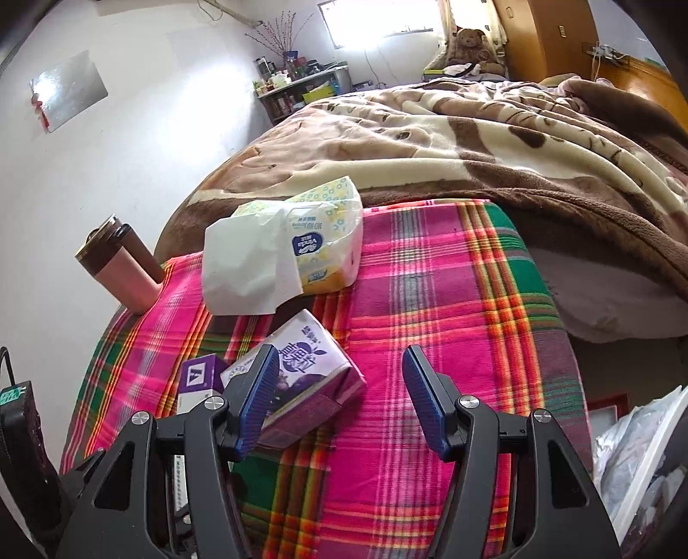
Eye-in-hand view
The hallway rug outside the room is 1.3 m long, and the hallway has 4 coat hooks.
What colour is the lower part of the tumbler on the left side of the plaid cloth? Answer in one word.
Pink
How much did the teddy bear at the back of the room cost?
I can't tell the teddy bear's price from the photo.
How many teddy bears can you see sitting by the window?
There is one teddy bear by the window.
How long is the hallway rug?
1.3 m
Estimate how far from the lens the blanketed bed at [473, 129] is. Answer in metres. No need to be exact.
0.44 metres.
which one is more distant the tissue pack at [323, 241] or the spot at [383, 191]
The spot at [383, 191].
